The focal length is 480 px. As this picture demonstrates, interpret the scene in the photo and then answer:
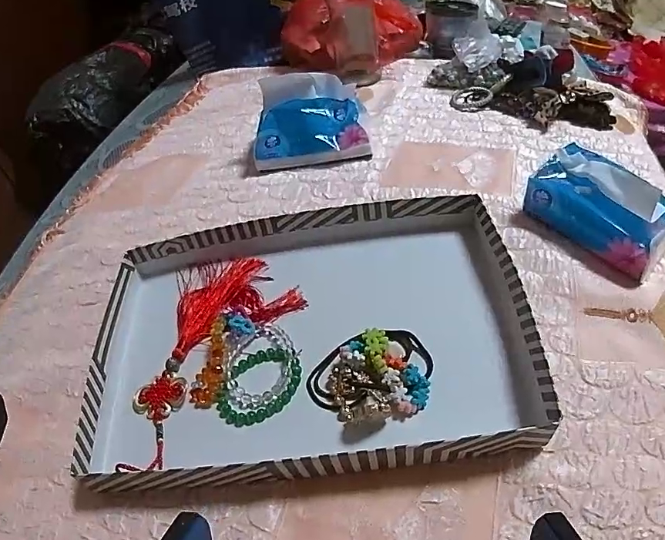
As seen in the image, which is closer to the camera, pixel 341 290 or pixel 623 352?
pixel 623 352

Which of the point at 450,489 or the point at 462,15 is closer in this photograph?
the point at 450,489

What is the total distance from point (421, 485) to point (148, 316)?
280mm

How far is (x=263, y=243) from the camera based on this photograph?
43.4 centimetres

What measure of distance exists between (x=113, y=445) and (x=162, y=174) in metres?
0.380

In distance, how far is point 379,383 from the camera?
31.0cm

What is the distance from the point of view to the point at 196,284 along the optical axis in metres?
0.426

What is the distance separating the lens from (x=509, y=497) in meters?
0.254

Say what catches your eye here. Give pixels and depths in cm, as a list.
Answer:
- small gold fan-shaped hairpin [653, 315]: 33.3 cm
- red tassel knot charm [186, 348]: 37.2 cm
- shallow striped-rim tray [522, 310]: 32.2 cm

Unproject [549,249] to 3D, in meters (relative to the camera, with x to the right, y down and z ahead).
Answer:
(0.194, -0.026, 0.400)

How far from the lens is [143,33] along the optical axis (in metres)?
1.036

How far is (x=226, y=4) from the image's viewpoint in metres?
0.787

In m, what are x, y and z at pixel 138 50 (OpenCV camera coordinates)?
(-0.458, -0.554, 0.994)

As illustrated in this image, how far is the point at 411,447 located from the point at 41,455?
12.04 inches

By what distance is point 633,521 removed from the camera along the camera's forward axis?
225 millimetres

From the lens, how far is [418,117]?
0.604m

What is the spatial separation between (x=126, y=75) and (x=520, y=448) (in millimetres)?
1048

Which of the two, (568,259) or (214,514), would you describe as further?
(568,259)
